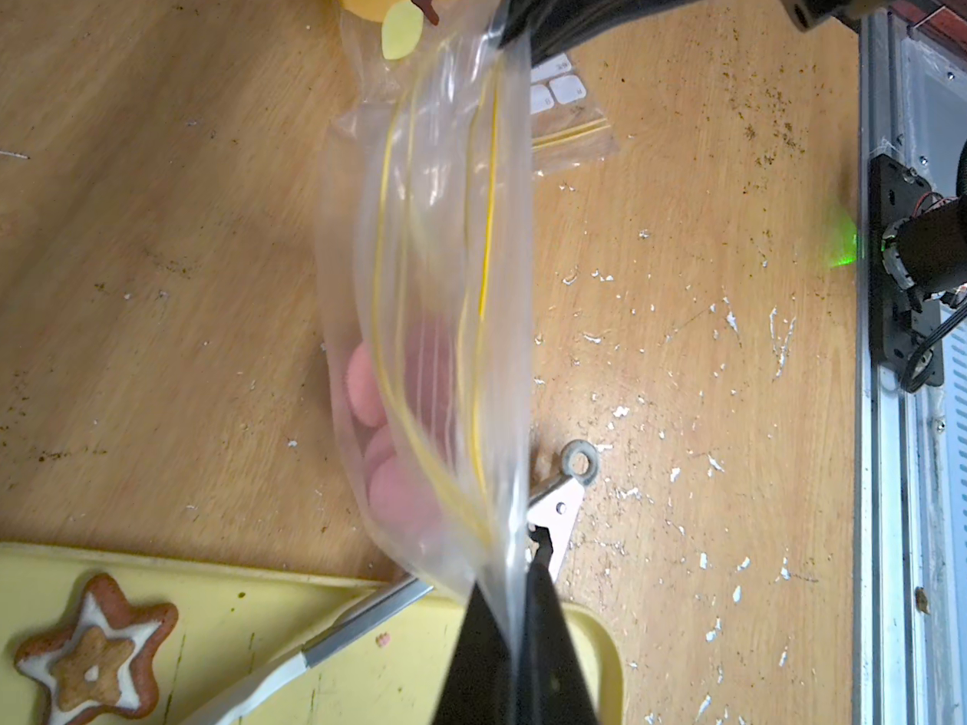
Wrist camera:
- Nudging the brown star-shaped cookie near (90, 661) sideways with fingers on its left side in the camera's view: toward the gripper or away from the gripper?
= toward the gripper
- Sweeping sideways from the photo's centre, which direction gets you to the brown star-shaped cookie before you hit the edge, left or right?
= left
